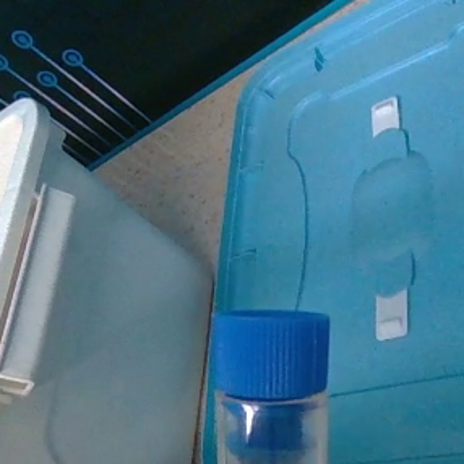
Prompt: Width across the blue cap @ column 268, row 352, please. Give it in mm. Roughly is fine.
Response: 15

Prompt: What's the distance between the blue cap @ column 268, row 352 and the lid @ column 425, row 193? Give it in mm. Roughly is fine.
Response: 308

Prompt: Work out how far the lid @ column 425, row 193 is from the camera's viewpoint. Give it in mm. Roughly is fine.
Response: 363

